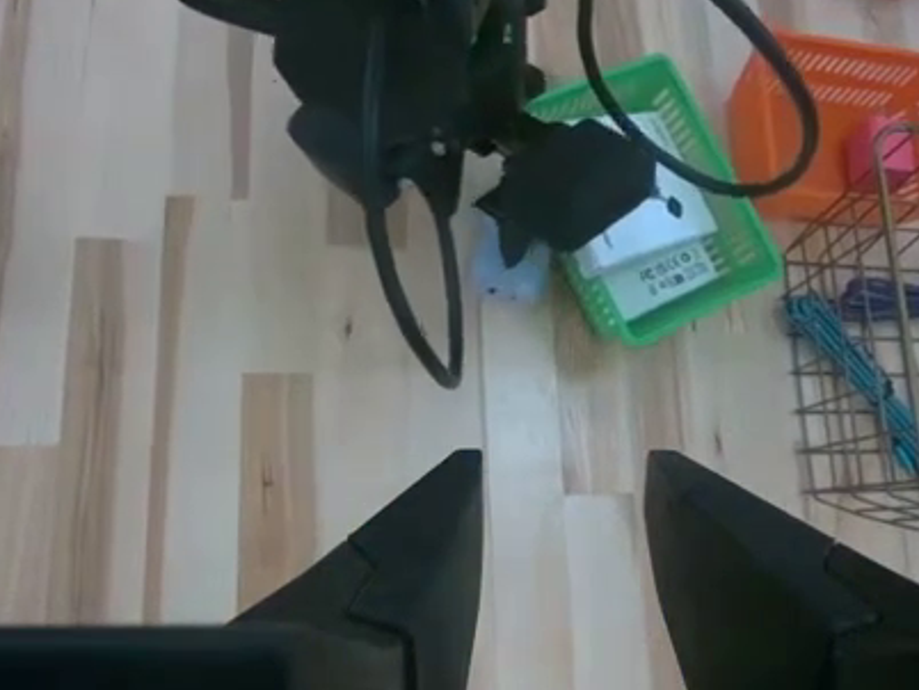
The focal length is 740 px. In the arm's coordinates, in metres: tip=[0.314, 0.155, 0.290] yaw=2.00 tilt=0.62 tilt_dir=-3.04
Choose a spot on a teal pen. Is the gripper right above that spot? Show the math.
Teal pen: pixel (881, 398)
Going straight down, the gripper lands at: (386, 507)
Offset right in the picture ≈ 0.282 m
Offset up in the picture ≈ 0.064 m
Picture right, in the arm's axes = (cos(yaw), sin(yaw)) = (cos(2.00), sin(2.00)) = (-0.416, 0.909)
Picture up, in the arm's axes = (-sin(yaw), cos(yaw)) = (-0.909, -0.416)
Move = offset right × picture right + offset up × picture up = 0.282 × (-0.416, 0.909) + 0.064 × (-0.909, -0.416) = (-0.175, 0.230) m
Goal = tip + move = (0.314, 0.155) + (-0.175, 0.230) = (0.139, 0.385) m
Distance to move = √((-0.175)² + 0.230²) = 0.289 m
Lined up (within 0.02 m)? 0.289 ≥ 0.02, so no
